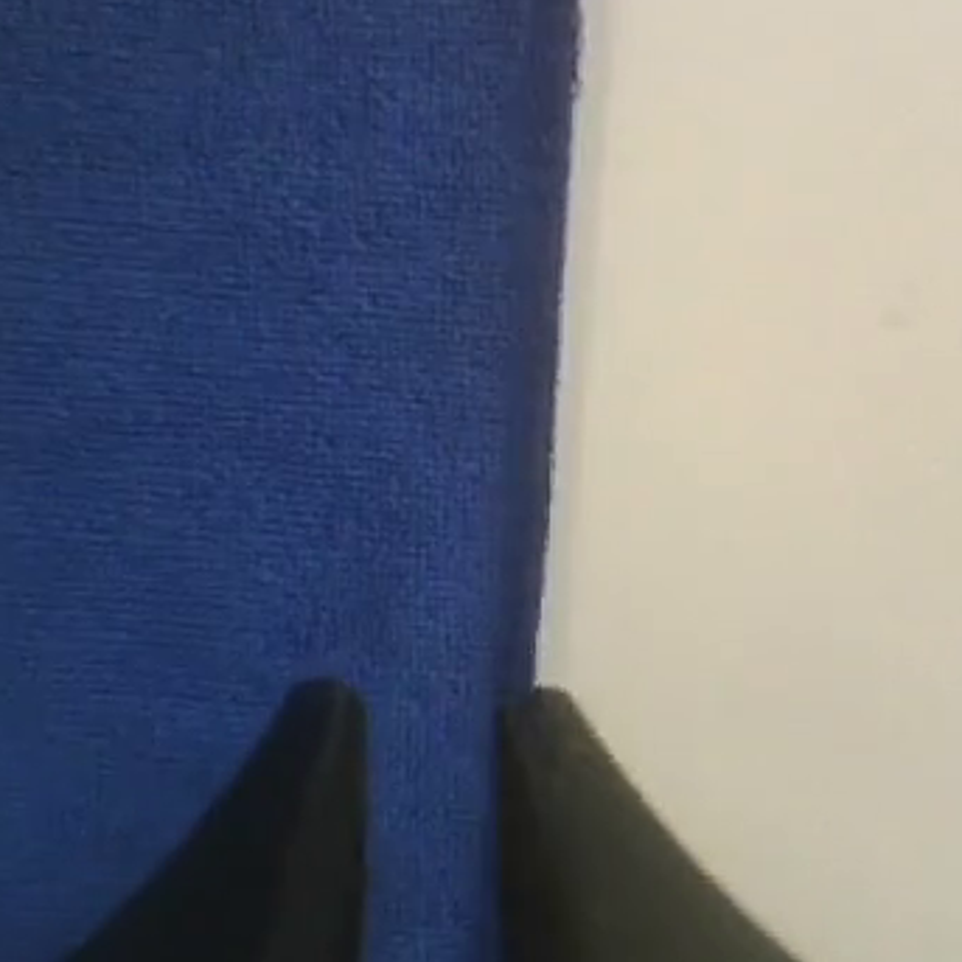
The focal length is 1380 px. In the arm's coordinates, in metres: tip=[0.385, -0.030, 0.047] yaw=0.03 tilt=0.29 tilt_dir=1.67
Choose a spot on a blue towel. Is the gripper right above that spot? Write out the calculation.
Blue towel: at (46, 197)
Where the gripper would land: (422, 681)
Gap right in the picture ≈ -0.043 m
Gap up in the picture ≈ 0.054 m
Picture right, in the arm's axes = (cos(yaw), sin(yaw)) = (cos(0.03), sin(0.03)) = (1.000, 0.030)
Picture up, in the arm's axes = (-sin(yaw), cos(yaw)) = (-0.030, 1.000)
Move = gap right × picture right + gap up × picture up = -0.043 × (1.000, 0.030) + 0.054 × (-0.030, 1.000) = (-0.045, 0.053) m
Goal = tip + move = (0.385, -0.030) + (-0.045, 0.053) = (0.340, 0.023) m
Distance to move = √((-0.045)² + 0.053²) = 0.070 m
Lined up (within 0.02 m)? 0.070 ≥ 0.02, so no
